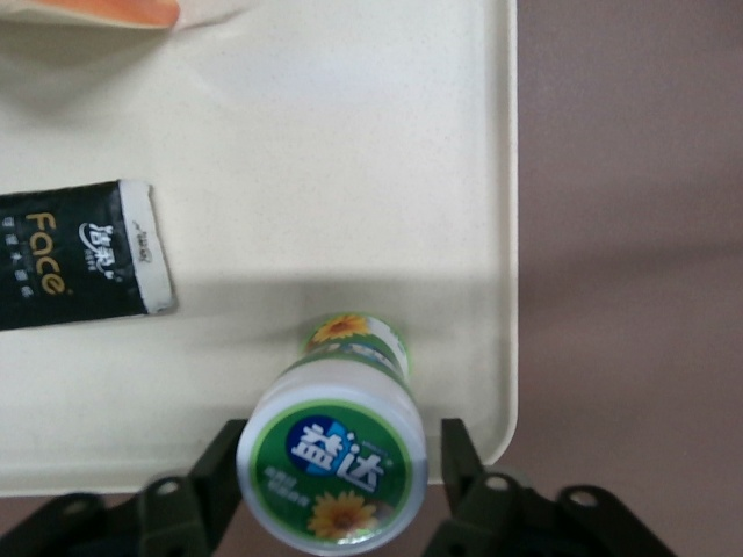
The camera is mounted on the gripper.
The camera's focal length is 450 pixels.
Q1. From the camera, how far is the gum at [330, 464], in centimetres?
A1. approx. 12.3 cm

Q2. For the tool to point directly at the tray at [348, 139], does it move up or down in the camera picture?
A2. up

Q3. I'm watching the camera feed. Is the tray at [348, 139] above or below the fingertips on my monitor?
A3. above

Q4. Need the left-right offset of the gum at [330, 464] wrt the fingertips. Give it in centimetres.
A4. left: 0.3 cm

